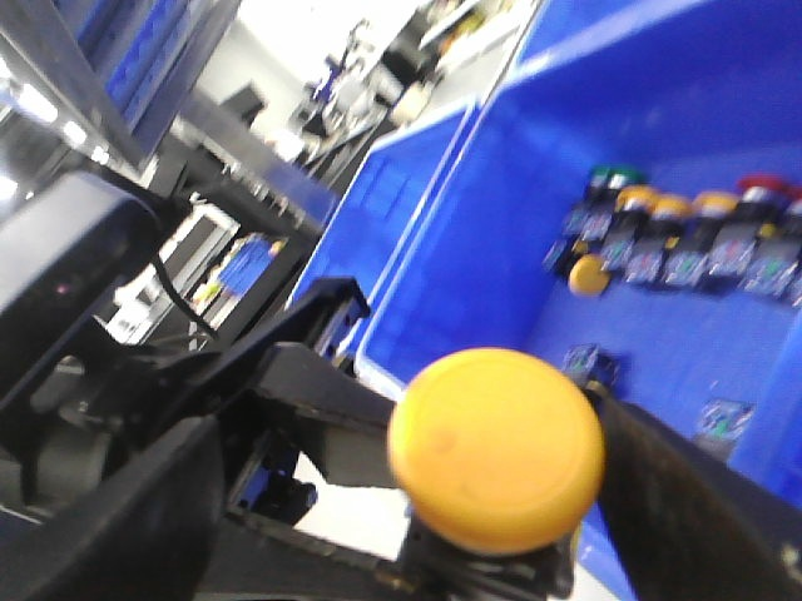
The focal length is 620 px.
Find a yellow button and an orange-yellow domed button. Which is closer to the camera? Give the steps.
Yellow button: at (589, 281), depth ≈ 57.0 cm
Orange-yellow domed button: at (496, 443), depth ≈ 10.5 cm
Compare the depths: 10.5 < 57.0
Closer: orange-yellow domed button
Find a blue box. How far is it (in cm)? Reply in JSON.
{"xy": [683, 93], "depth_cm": 47.6}
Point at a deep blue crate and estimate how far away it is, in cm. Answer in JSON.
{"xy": [369, 234], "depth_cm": 102.9}
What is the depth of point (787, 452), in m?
0.205
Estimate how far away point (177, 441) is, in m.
0.101
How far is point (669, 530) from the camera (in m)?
0.090
